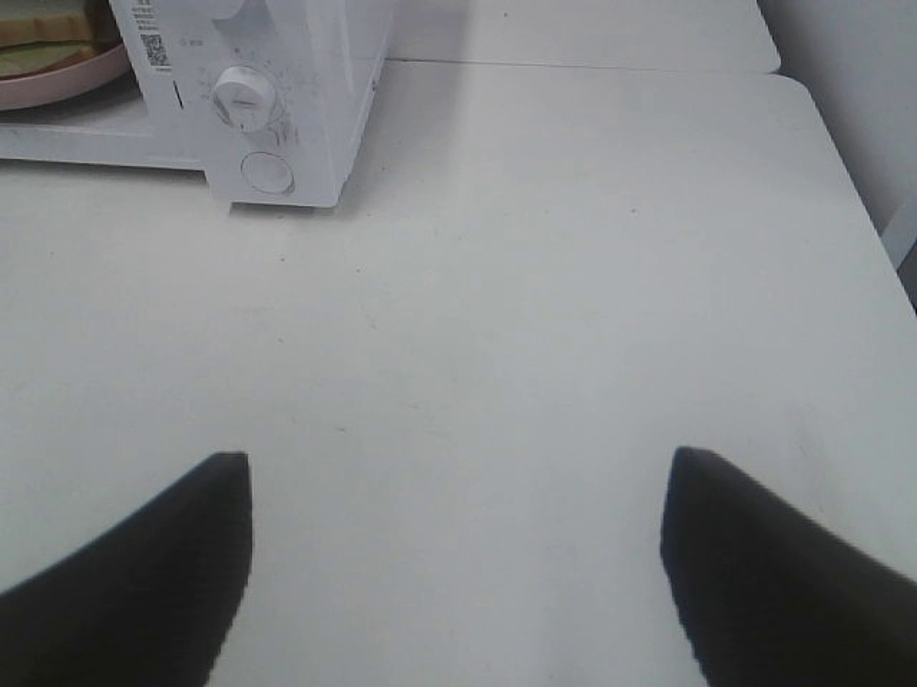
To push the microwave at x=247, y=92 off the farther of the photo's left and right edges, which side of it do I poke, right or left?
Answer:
left
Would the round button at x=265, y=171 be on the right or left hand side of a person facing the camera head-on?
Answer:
right
